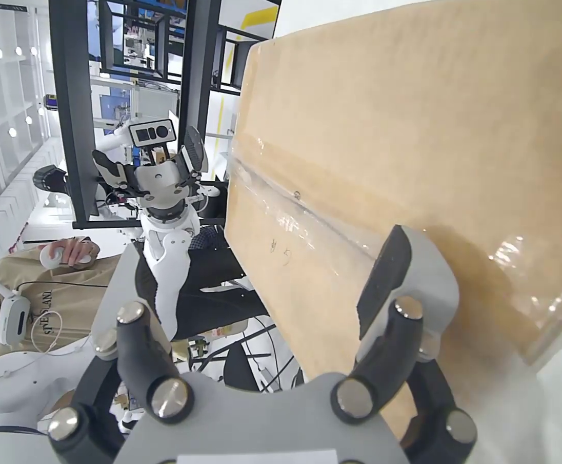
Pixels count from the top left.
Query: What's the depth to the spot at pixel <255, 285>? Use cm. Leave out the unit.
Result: 27.3
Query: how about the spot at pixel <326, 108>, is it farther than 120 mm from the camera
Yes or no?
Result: yes
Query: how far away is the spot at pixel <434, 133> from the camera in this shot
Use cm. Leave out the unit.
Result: 10.0
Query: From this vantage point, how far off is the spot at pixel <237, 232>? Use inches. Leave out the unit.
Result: 12.1
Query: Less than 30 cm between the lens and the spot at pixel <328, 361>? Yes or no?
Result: yes
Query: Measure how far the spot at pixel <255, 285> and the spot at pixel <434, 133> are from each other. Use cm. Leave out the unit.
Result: 22.1
